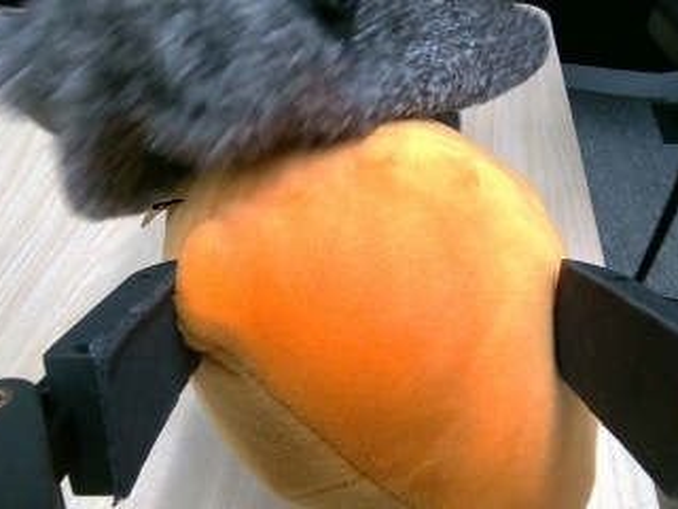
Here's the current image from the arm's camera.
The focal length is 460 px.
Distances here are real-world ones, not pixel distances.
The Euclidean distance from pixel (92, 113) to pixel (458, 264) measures 2.8 inches.
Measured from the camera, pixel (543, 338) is 3.4 inches away.
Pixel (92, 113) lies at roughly 3.3 inches from the camera.
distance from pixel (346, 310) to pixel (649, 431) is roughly 1.9 inches
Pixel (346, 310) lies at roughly 3.0 inches from the camera.
